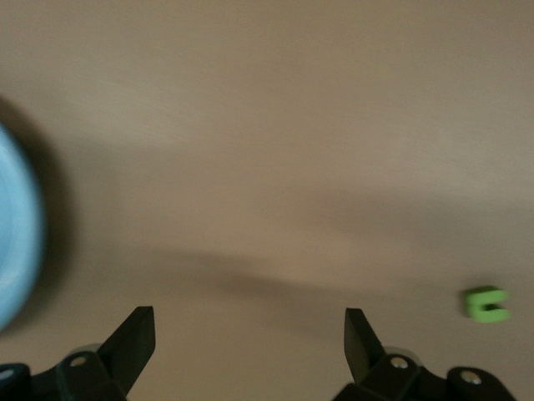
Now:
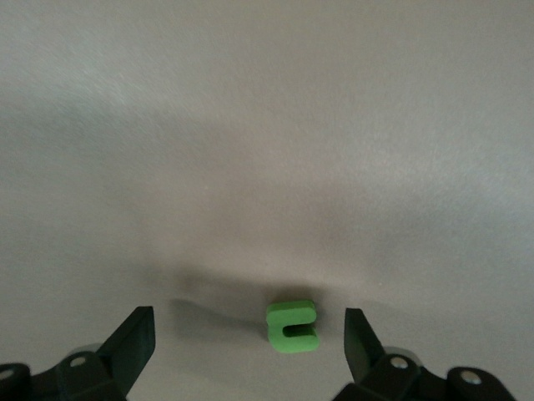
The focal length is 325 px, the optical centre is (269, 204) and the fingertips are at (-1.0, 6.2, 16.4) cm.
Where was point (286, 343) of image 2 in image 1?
[483, 316]
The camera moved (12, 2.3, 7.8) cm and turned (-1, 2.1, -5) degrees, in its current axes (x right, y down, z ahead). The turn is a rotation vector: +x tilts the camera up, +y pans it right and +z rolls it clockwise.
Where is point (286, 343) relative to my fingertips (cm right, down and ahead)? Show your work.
Match in image 1: (483, 316)
Lens distortion: small
With the camera's turn undone = (483, 316) rotated by (1, -2.1, 5) degrees = (455, 324)
Shift in x = 455 − 286 = 169 px
Pixels from centre = 455 − 269 = 186 px
Depth = (focal length × move right − pixels from centre × move ahead) ÷ shift = (325 × 12 − 186 × 7.8) ÷ 169 = (3900 − 1450.8) ÷ 169 = 2449.2 ÷ 169 = 14.5 cm
Right of the camera = (x − centre x) × depth ÷ focal length = (286 − 269) × 14.5 ÷ 325 = 0.8 cm
Down from the camera = (y − centre y) × depth ÷ focal length = (343 − 204) × 14.5 ÷ 325 = 6.2 cm
Offset = (right, down, depth) − fingertips = (0.8, 6.2, 14.5) − (-1.0, 6.2, 16.4) = (1.8, 0.0, -1.9) cm
Between the fingers? yes
